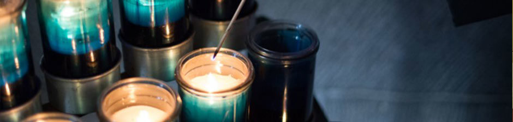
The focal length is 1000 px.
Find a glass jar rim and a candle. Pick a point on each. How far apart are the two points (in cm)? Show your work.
Glass jar rim: pixel (216, 92), depth ≈ 83.8 cm
Candle: pixel (214, 82), depth ≈ 91.2 cm
Difference across the image ≈ 0.9 cm
Depth difference = 91.2 - 83.8 = 7.4 cm
Distance = √(difference across the image² + depth difference²) = √(0.9² + 7.4²) = 7.5 cm
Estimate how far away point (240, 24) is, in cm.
102.0
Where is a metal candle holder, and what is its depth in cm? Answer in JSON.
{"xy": [79, 89], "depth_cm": 88.9}
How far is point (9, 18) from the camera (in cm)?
79.9
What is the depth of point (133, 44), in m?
0.936
